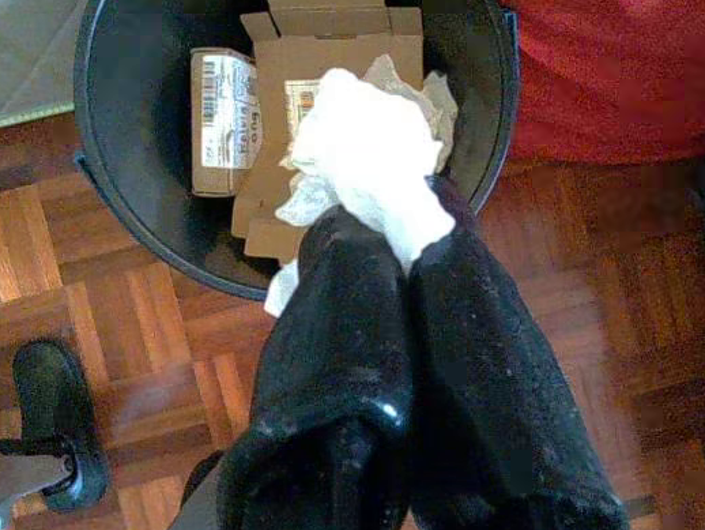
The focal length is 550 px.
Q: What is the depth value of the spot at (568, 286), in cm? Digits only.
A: 68.7
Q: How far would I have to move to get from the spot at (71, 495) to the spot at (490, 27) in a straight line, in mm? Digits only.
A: 654
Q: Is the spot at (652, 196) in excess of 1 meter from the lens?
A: Nope.
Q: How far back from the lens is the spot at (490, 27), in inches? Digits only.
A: 15.2
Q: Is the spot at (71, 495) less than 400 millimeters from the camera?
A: Nope.
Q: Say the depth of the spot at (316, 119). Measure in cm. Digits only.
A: 9.1
